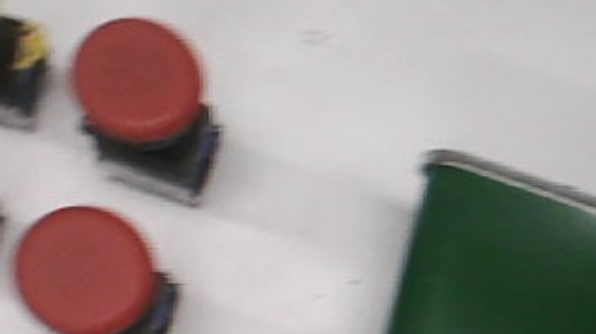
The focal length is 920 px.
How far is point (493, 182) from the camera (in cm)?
27.8
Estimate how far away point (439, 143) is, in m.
0.35
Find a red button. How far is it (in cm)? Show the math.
Location: (81, 267)
Endpoints: (55, 213), (114, 332)
Span in pixels = sqrt((114 - 55)^2 + (332 - 213)^2) = 133 px
Actual span: about 3.7 cm
Depth = focal length * actual span / span in pixels = 920 * 3.7 / 133 = 25.6 cm
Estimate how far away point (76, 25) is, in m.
0.34
